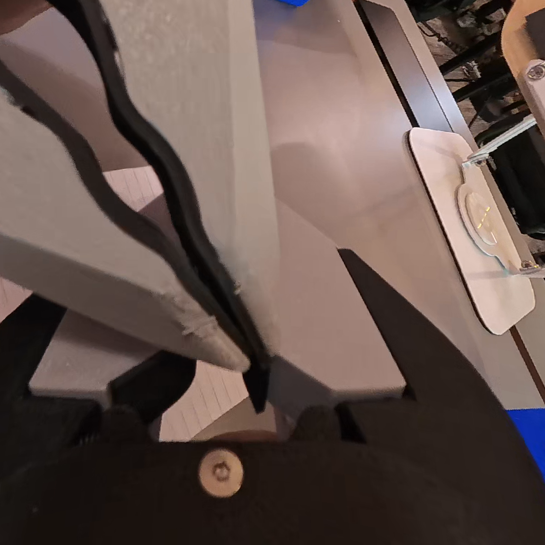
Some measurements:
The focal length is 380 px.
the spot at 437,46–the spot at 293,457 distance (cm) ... 389
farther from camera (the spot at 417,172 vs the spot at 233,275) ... spot at 417,172
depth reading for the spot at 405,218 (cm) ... 37
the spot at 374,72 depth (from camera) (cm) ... 41
